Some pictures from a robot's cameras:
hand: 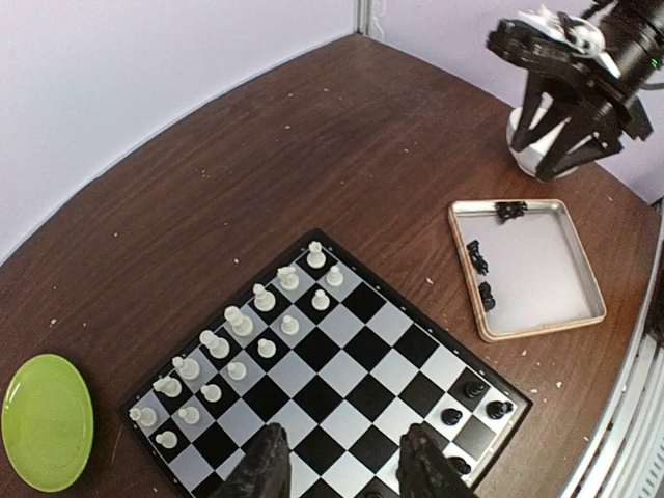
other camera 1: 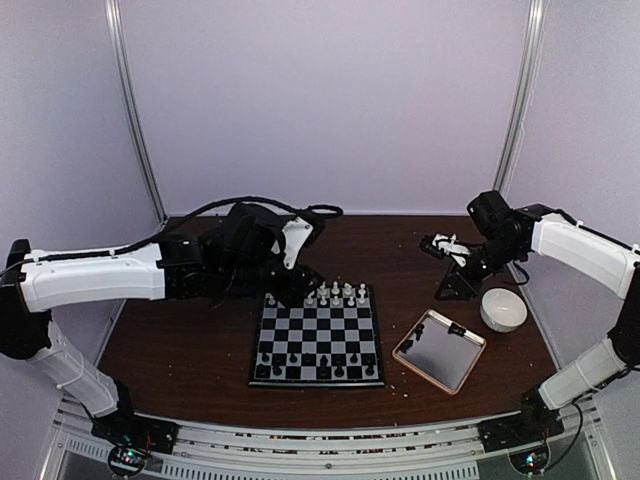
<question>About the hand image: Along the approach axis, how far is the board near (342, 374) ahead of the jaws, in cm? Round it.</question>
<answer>About 16 centimetres.</answer>
